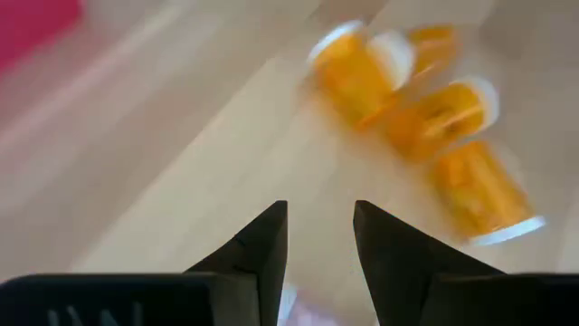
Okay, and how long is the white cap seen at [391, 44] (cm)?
~3.7cm
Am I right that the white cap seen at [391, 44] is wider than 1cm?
yep
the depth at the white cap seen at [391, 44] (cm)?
~20.0cm
